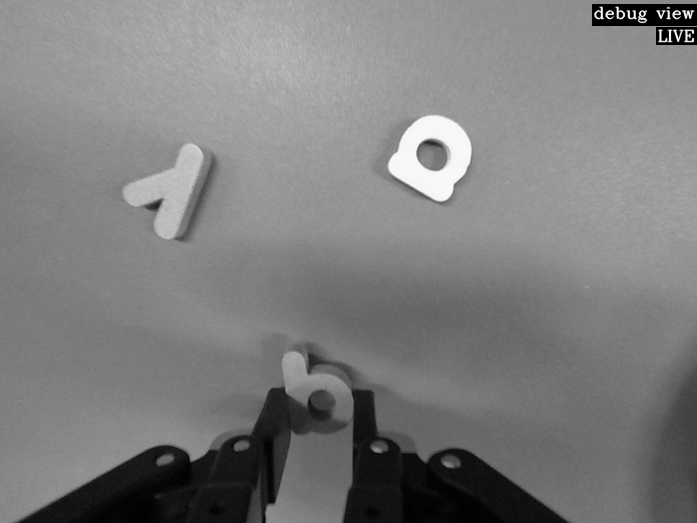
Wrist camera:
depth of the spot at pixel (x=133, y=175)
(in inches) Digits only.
6.0
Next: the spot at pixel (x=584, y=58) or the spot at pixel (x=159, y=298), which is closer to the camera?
spot at pixel (x=584, y=58)
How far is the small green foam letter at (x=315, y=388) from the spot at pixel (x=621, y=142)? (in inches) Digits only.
5.5
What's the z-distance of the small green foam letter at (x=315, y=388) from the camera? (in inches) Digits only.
5.9
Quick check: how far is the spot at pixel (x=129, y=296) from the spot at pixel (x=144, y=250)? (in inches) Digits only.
0.8
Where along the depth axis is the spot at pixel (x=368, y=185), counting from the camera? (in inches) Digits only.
6.0
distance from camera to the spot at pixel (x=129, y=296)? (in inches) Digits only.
6.4
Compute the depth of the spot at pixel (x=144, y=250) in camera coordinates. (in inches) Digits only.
6.3
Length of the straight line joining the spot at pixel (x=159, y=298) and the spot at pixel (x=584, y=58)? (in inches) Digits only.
6.9
